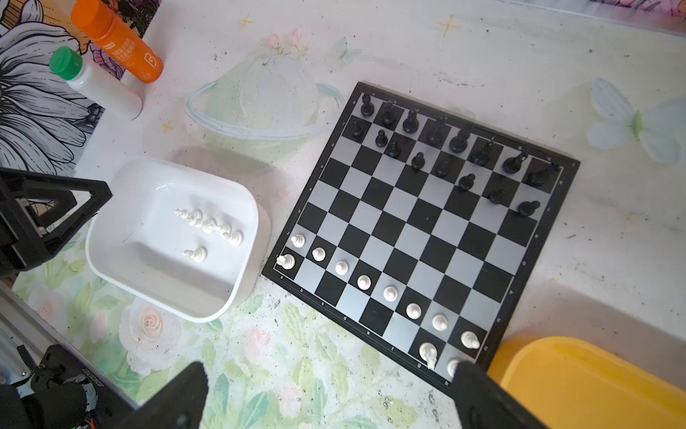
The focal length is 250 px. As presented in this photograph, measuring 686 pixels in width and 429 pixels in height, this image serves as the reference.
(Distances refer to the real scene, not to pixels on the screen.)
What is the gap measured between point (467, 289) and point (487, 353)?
6.5 centimetres

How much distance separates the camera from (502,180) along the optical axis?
1.022 ft

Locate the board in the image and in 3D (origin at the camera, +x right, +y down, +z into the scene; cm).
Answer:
(426,218), at (10.0, 0.6, 31.5)

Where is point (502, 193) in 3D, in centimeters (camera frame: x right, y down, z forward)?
(18.2, -2.2, 30.4)

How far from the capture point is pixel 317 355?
0.316 meters

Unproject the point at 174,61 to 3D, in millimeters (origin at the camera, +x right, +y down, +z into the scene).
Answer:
(-308, -258, 461)

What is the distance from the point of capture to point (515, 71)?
0.356 metres

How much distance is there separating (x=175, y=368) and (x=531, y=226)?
49.5cm

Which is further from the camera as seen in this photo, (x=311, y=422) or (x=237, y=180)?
(x=237, y=180)

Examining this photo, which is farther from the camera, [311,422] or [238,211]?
[238,211]

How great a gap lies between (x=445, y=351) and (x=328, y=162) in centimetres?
25.8

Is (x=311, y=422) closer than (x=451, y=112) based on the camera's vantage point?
Yes

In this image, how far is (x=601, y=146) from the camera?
0.320 meters

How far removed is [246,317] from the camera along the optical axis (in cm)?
34.1

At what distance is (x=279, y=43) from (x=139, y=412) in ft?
1.594

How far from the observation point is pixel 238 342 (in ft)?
1.099

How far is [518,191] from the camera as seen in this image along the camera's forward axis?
30.7 cm

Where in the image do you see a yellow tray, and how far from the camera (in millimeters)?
[601,391], 264 millimeters

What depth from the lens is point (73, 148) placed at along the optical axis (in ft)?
1.612
